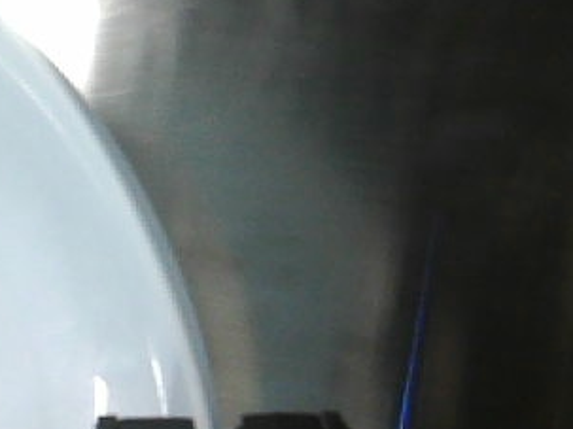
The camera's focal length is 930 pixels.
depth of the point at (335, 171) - 20.8 centimetres
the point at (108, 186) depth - 13.5 centimetres
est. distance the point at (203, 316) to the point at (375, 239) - 4.4 centimetres
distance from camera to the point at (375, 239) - 20.6 centimetres
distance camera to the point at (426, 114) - 20.5 centimetres
